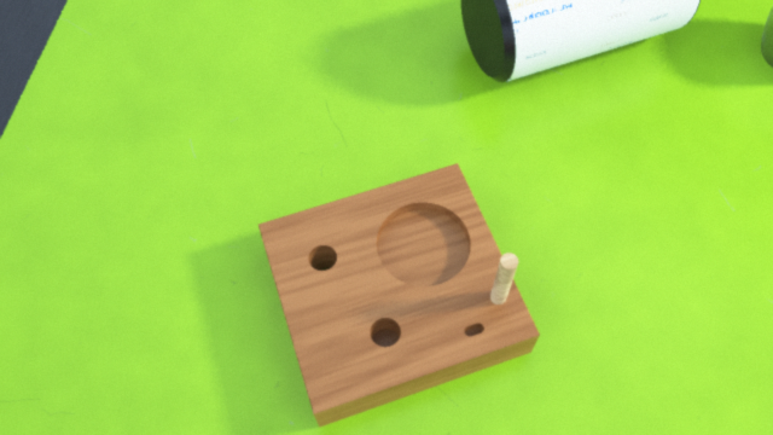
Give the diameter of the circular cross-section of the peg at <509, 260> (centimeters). approximately 0.7 centimeters
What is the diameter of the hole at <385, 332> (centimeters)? approximately 1.4 centimeters
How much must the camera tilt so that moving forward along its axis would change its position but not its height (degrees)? approximately 61 deg
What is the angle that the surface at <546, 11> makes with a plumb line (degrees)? approximately 46 deg
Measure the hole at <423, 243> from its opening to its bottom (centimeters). approximately 0.7 centimeters
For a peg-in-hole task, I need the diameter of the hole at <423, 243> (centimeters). approximately 4.5 centimeters
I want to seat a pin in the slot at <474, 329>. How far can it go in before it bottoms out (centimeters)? approximately 0.6 centimeters
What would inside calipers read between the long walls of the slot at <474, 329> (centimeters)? approximately 0.5 centimeters
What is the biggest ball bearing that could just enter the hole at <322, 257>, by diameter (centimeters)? approximately 1.4 centimeters
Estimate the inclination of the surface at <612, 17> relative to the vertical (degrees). approximately 23 deg
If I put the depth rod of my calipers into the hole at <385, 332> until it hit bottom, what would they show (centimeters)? approximately 1.5 centimeters
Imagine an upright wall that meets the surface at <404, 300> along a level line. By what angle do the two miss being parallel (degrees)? approximately 90 deg
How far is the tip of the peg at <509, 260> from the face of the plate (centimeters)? approximately 3.8 centimeters
